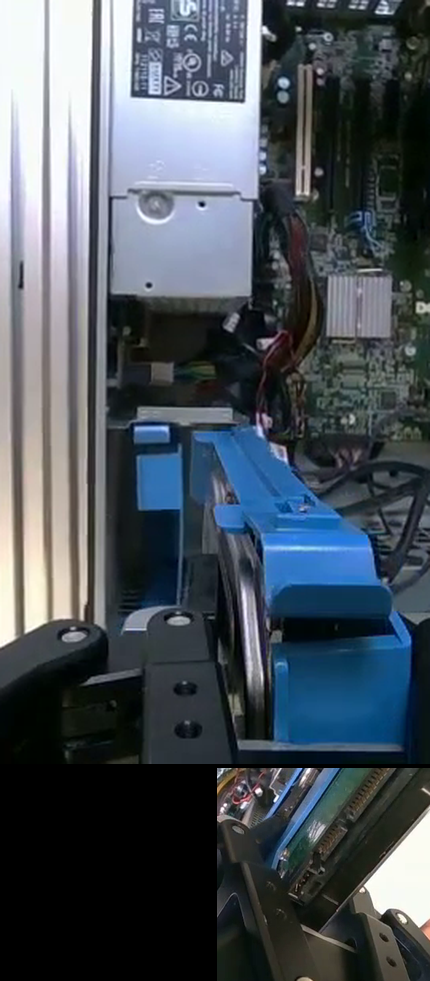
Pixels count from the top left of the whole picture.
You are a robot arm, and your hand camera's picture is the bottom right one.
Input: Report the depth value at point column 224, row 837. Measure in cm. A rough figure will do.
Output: It's about 10 centimetres away.
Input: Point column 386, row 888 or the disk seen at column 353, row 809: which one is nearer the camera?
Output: Closer: the disk seen at column 353, row 809
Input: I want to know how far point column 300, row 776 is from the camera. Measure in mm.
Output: About 158 millimetres.
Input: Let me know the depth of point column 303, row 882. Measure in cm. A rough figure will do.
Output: 11 centimetres from the camera.
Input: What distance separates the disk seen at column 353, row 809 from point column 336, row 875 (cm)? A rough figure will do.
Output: Roughly 2 centimetres.
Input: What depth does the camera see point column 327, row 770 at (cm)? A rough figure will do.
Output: Maybe 12 centimetres.
